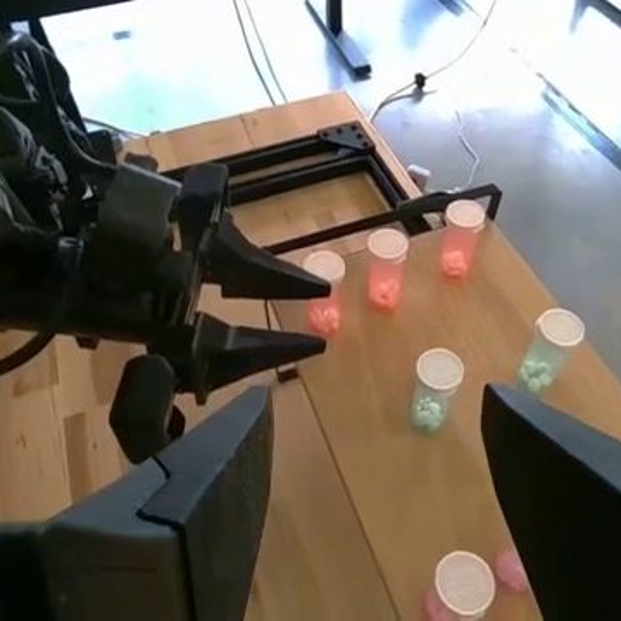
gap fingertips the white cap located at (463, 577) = 18.2 cm
